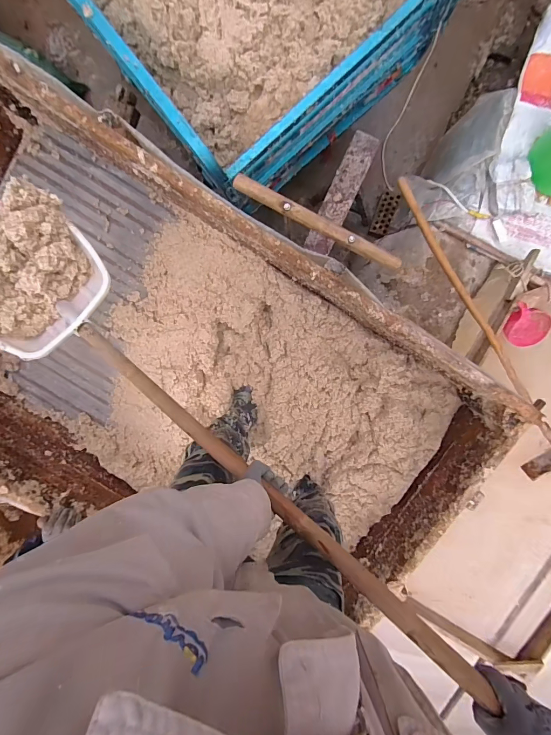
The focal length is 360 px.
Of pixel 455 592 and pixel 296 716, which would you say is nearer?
pixel 296 716

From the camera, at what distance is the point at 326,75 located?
4.152 ft

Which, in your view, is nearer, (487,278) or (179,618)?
(179,618)

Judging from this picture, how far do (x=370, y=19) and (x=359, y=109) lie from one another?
33.5 centimetres

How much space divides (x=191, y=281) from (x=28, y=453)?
2.569 feet

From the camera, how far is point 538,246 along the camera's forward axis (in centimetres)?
140.0

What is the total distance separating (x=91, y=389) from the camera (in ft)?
4.69

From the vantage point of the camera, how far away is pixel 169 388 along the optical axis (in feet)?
4.10

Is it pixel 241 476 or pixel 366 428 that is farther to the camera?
pixel 366 428

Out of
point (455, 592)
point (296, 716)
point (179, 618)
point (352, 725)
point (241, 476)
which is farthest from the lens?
point (455, 592)

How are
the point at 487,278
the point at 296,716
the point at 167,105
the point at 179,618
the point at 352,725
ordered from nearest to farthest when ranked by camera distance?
1. the point at 296,716
2. the point at 352,725
3. the point at 179,618
4. the point at 167,105
5. the point at 487,278

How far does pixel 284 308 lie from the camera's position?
3.794 feet

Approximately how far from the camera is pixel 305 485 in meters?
1.23

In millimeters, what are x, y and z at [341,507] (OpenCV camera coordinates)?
(226, 482, 1233)

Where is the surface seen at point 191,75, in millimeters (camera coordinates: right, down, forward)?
(-305, -1052, 1292)

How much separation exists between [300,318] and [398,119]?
5.435ft

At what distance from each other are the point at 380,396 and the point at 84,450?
1.10m

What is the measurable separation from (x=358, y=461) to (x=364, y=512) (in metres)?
0.18

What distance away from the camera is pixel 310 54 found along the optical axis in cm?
126.7

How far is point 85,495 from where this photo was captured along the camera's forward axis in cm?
116.0

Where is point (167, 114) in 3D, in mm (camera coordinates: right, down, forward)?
(-349, -818, 1157)

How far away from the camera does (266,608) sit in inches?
9.97

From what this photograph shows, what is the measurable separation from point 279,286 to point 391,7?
3.920 ft
